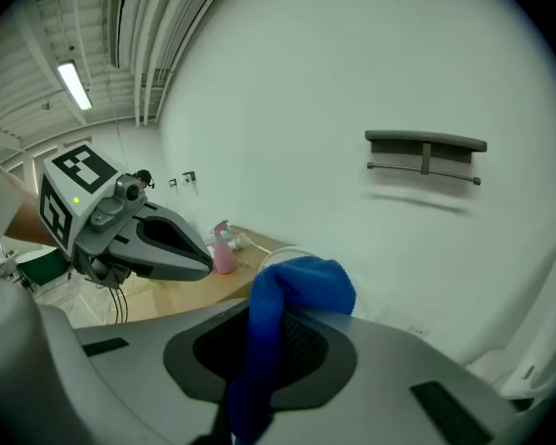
Input: between the surface at (224, 207) and the surface at (267, 151) which is further from camera
Output: the surface at (224, 207)
Input: Would you say the surface at (140, 208) lies more than 30 centimeters from where the camera is? Answer yes or no.
Output: no
Input: What depth would a depth sensor at the camera report for the blue cloth at pixel (278, 302)?
Output: ~8.1 centimeters
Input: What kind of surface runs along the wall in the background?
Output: A wooden tabletop
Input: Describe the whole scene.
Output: A gripper in the foreground holds a piece of blue fabric, and another grey gripper with black-and-white markers is at the left. Behind them are a pale wall and a table with some items on it. A bright light hangs from a white ceiling with exposed pipes or ducts.
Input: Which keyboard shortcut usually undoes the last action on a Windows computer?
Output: Ctrl+Z
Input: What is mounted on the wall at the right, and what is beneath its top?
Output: A grey shelf-like fixture is on the wall, with a thin horizontal bar under its top.
